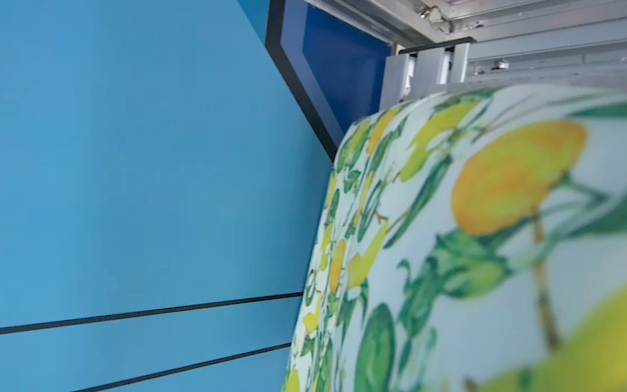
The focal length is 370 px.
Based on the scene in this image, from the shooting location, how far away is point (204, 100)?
216 millimetres

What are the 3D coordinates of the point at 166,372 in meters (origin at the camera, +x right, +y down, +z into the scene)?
(-0.083, 0.096, 0.221)

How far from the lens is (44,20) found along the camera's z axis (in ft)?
0.575

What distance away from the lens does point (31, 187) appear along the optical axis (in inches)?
6.99

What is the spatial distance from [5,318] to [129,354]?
55 millimetres

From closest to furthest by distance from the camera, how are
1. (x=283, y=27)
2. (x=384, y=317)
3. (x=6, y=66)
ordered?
(x=384, y=317) → (x=6, y=66) → (x=283, y=27)

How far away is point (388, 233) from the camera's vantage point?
3.87 inches

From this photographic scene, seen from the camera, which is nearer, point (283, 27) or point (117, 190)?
point (117, 190)

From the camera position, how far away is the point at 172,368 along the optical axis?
0.725 ft

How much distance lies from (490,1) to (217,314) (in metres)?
0.260

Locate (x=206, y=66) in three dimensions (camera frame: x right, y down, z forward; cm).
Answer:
(-5.5, -6.3, 21.5)

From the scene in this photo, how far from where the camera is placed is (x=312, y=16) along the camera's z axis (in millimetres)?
249

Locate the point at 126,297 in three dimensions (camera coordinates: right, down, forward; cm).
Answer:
(-9.5, 5.0, 20.4)

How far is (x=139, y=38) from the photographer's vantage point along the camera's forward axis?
19.6cm

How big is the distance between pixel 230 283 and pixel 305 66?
137 mm

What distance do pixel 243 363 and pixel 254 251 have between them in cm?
7.1

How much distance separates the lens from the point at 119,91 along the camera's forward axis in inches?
7.60

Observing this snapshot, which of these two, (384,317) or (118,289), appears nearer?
(384,317)

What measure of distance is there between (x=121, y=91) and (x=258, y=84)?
72mm

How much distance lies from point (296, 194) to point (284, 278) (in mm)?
55

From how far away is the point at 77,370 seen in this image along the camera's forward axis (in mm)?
194

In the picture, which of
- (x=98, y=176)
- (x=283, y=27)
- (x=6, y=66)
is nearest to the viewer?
(x=6, y=66)
